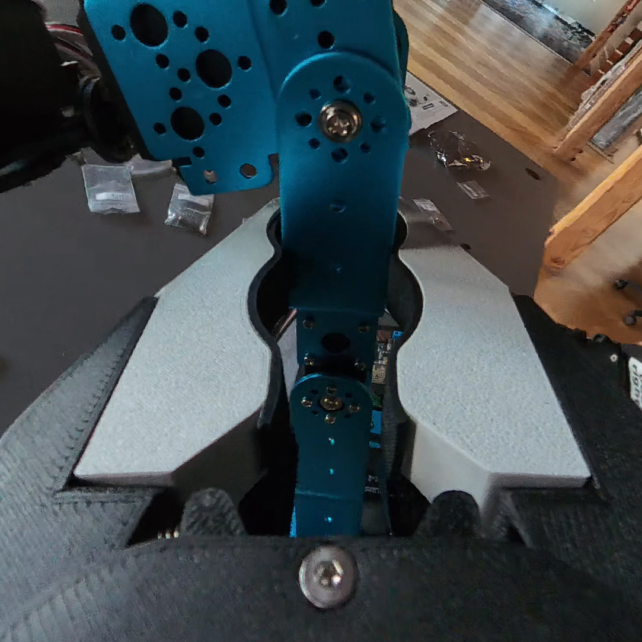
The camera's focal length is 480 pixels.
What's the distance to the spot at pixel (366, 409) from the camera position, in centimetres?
Around 14.7 centimetres.
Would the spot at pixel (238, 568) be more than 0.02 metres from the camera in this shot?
Yes.
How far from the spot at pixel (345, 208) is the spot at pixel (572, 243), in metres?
Around 3.233 metres.
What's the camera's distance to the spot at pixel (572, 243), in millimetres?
Around 2880 millimetres.
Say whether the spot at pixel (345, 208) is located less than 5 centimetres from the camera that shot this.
No.
